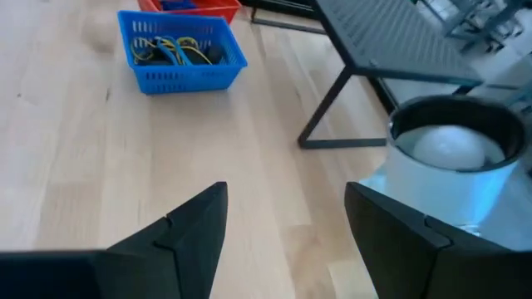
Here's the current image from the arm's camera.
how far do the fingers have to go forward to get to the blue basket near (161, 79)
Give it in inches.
About 10.2 in
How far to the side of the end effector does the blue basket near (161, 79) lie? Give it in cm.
Left 14.5 cm
